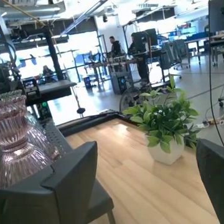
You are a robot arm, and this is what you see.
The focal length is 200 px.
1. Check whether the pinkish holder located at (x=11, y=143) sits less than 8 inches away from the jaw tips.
Yes.
